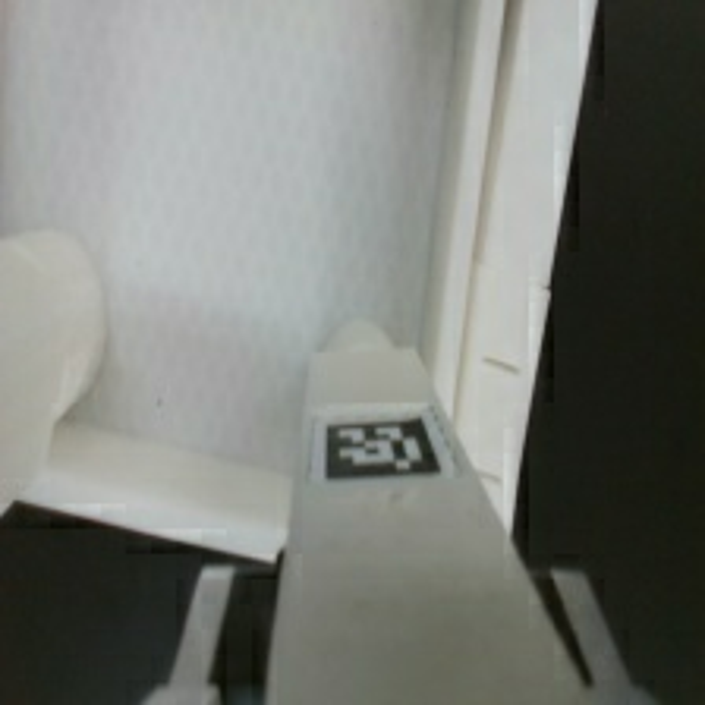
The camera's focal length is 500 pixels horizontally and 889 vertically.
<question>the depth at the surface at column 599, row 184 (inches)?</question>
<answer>Depth: 6.8 inches.</answer>
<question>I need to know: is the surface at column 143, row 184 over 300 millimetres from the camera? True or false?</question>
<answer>False</answer>
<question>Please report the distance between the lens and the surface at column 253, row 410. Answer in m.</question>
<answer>Approximately 0.173 metres.</answer>
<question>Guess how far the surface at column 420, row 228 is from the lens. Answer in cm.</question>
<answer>Estimated at 16.9 centimetres.</answer>
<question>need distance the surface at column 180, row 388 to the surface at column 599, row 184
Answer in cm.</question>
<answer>approx 14.9 centimetres</answer>
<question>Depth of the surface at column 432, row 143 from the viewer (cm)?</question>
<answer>Its depth is about 16.6 centimetres.</answer>
